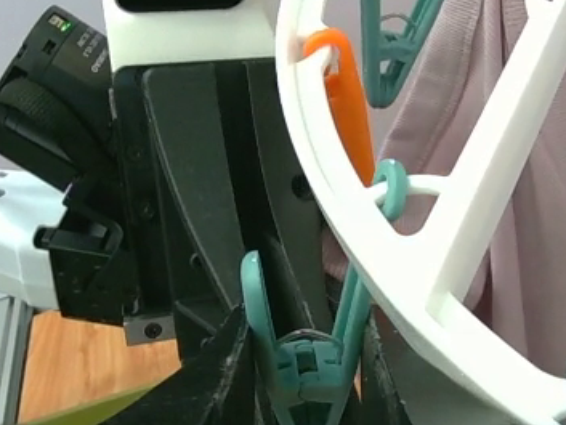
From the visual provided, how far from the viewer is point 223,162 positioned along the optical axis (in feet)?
0.591

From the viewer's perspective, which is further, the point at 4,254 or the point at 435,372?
the point at 4,254

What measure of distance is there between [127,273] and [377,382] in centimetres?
22.1

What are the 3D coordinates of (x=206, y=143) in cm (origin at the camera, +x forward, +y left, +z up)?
(18.1, 2.2, 2.0)

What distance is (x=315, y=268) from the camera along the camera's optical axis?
171mm

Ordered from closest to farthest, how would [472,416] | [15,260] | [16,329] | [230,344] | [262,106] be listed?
[472,416]
[230,344]
[262,106]
[15,260]
[16,329]

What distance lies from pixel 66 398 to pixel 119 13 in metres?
0.605

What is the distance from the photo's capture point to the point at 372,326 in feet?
0.407

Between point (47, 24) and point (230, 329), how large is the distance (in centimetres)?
18.2

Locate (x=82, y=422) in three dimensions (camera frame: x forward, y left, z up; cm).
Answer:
(47.0, 15.2, -16.0)

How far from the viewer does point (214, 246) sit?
17.1cm

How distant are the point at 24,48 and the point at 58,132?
3.4 cm

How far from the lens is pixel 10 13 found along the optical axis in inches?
26.18

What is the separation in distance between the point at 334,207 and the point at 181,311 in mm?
89

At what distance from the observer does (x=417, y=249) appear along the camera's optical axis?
10.9 cm

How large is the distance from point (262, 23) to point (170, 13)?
0.095 feet

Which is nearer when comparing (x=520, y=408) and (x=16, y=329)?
(x=520, y=408)

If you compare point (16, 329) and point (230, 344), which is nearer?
point (230, 344)

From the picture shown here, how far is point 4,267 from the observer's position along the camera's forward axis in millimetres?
319

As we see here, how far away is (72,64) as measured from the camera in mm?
253

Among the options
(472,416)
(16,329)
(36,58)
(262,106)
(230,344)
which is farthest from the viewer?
(16,329)

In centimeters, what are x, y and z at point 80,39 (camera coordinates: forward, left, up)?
(25.9, 8.2, 7.0)

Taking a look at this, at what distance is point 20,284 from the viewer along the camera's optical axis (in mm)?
322
